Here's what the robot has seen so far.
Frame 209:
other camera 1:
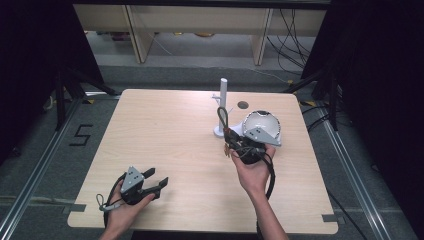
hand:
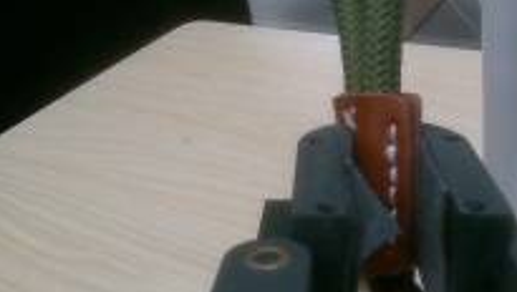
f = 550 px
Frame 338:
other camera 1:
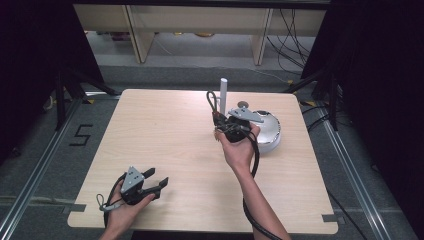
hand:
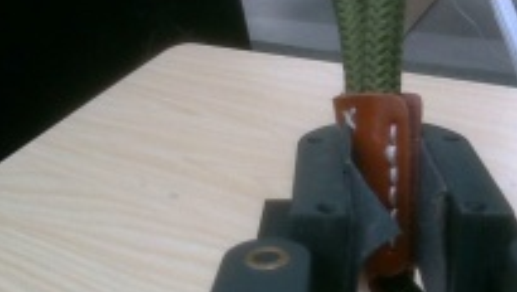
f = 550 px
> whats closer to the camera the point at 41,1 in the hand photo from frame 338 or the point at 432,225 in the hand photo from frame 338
the point at 432,225 in the hand photo from frame 338
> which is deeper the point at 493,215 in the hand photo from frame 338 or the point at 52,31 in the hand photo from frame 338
the point at 52,31 in the hand photo from frame 338
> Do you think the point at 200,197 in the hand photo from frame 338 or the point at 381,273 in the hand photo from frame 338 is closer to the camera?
the point at 381,273 in the hand photo from frame 338
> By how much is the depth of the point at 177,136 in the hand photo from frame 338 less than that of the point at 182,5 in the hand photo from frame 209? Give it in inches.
32.2 inches
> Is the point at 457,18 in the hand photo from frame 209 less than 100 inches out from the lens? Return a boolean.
true
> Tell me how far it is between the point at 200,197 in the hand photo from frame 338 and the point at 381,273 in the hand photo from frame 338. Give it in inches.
12.4 inches
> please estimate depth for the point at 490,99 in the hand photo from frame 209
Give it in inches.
8.7 inches
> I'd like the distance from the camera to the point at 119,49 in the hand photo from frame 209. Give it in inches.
48.2 inches
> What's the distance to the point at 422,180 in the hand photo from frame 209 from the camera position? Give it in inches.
3.6 inches
